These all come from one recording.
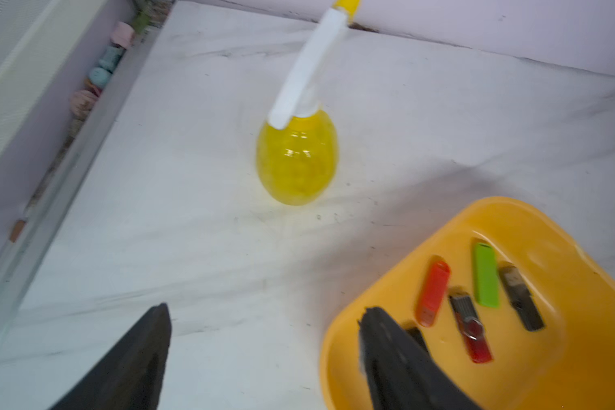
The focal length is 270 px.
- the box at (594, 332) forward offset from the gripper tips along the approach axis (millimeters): 91
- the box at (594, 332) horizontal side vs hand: right
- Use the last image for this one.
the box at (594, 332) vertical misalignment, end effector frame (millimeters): down: 145
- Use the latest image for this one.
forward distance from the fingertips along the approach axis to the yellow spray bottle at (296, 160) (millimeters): 157
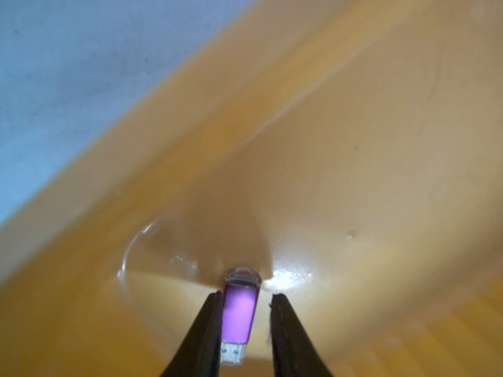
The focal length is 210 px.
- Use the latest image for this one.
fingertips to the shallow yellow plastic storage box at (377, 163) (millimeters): 83
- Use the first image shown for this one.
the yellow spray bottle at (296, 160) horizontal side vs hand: right
